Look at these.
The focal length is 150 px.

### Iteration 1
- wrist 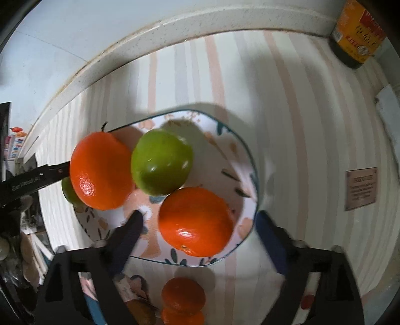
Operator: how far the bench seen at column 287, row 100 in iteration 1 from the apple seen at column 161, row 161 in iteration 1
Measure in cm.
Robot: about 14.2 cm

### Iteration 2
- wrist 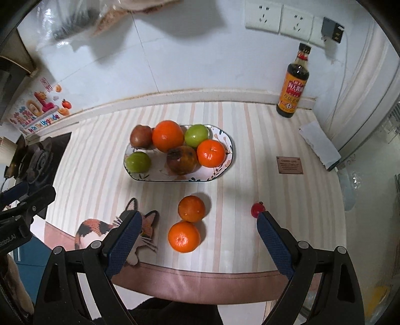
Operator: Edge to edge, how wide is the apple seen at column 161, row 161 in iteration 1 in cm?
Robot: about 4.9 cm
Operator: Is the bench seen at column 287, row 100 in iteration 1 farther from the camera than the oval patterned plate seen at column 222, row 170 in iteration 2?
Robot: no
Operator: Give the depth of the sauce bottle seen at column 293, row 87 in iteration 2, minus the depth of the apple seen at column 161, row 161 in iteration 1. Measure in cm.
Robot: 20.1 cm
